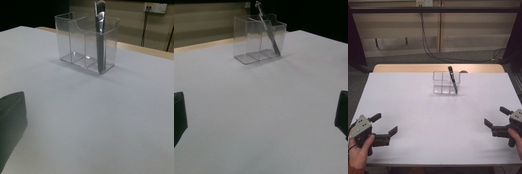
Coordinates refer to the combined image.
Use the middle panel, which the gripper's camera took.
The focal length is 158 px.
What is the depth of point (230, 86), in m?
0.304
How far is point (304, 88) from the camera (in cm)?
31.2
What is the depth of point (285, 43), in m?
0.533
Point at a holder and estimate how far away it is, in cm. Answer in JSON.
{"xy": [258, 38], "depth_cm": 36.4}
